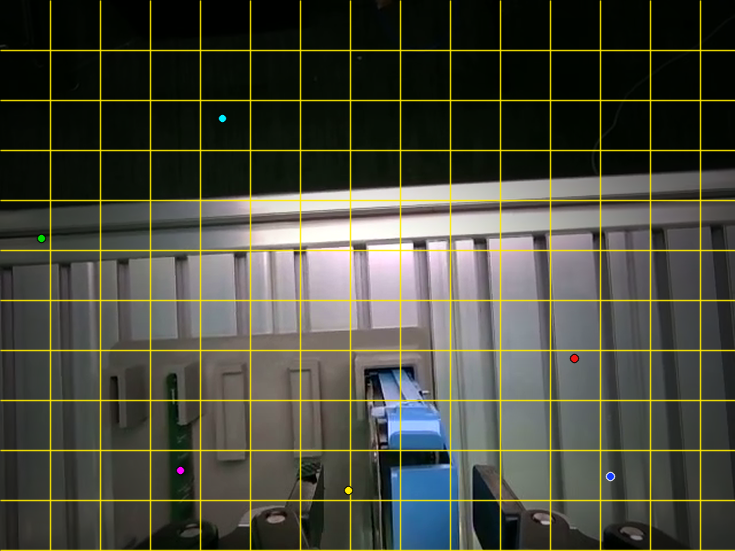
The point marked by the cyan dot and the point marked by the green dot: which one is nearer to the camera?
the point marked by the green dot
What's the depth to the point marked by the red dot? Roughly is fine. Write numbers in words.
thirty centimetres
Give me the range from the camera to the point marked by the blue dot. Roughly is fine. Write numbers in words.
thirty centimetres
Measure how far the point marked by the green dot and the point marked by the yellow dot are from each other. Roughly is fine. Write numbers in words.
twenty-six centimetres
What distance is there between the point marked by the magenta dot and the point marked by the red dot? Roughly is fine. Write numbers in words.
twenty-six centimetres
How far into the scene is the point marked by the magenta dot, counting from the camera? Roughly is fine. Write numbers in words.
twenty-seven centimetres
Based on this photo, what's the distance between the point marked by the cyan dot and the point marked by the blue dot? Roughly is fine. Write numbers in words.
one hundred nine centimetres
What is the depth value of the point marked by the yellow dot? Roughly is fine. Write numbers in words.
twenty-nine centimetres
